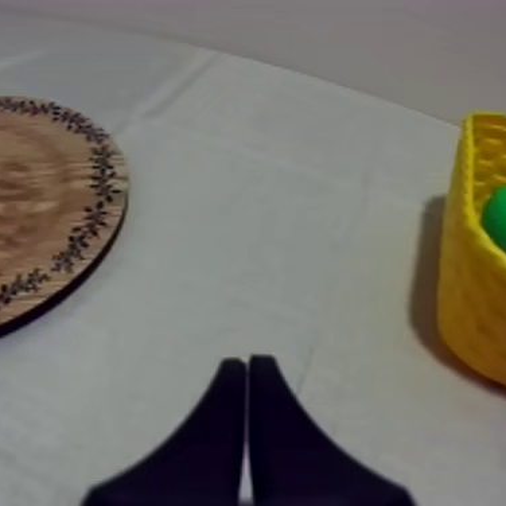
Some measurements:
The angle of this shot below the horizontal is 44°.
